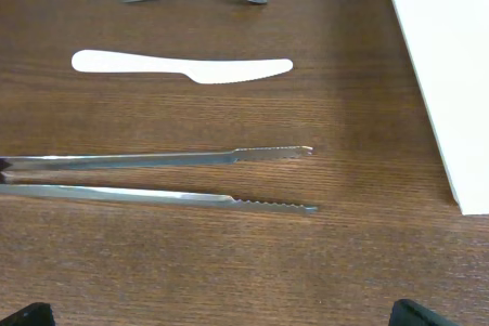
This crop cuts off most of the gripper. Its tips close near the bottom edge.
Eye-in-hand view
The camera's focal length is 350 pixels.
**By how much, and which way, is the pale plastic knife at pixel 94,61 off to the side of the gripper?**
10.6 centimetres to the left

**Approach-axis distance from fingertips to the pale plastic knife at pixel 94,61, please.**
23.4 centimetres

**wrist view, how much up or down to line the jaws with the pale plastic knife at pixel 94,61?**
4.5 centimetres up

